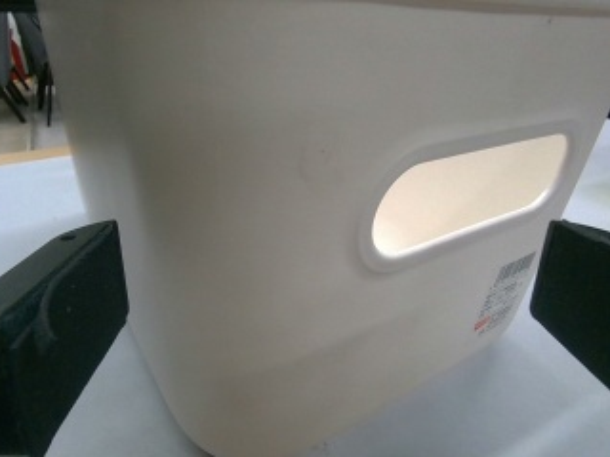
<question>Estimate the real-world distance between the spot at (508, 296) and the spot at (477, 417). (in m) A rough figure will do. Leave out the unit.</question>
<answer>0.06</answer>
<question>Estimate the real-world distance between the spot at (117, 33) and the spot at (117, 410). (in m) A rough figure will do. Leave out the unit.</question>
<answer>0.16</answer>
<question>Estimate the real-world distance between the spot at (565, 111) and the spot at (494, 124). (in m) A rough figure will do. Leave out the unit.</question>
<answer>0.04</answer>
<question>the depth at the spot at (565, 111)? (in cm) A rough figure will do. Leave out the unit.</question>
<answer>14</answer>
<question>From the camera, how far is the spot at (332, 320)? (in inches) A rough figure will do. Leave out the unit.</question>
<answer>5</answer>
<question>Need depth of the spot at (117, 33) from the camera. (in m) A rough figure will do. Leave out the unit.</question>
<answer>0.08</answer>
